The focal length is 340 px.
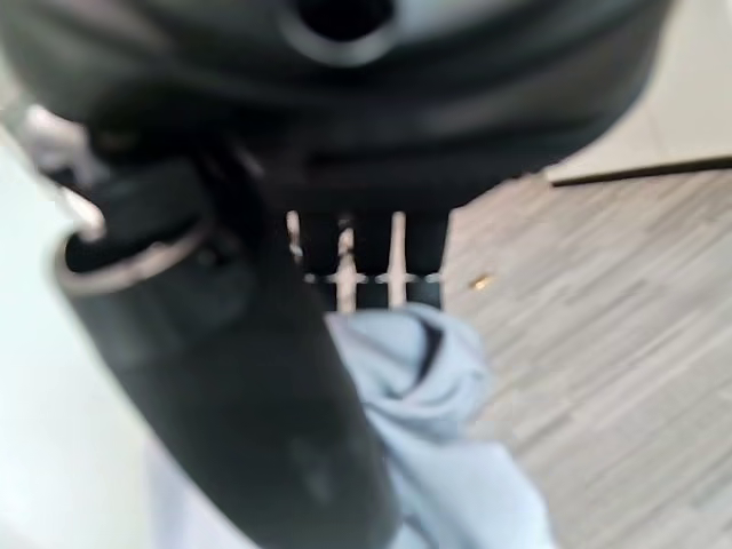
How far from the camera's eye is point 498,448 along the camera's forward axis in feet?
0.363

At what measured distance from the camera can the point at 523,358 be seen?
3.675ft

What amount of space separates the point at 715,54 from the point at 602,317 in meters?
0.953

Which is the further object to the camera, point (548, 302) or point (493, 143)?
point (548, 302)

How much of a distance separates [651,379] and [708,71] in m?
1.112

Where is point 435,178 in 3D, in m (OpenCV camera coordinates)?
(0.014, -0.021, 0.068)

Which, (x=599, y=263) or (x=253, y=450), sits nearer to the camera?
(x=253, y=450)

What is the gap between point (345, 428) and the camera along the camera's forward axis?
85 mm

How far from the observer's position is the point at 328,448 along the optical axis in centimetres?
8.3

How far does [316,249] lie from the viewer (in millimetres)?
113

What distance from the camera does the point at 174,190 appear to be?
2.40 inches

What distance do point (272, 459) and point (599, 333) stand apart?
3.860 feet

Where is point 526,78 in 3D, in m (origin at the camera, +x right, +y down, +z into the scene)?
(0.024, -0.031, 0.051)

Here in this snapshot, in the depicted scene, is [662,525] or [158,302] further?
[662,525]

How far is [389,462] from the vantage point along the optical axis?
10.0cm

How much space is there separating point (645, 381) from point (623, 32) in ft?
3.368

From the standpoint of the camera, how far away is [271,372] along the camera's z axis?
2.88 inches
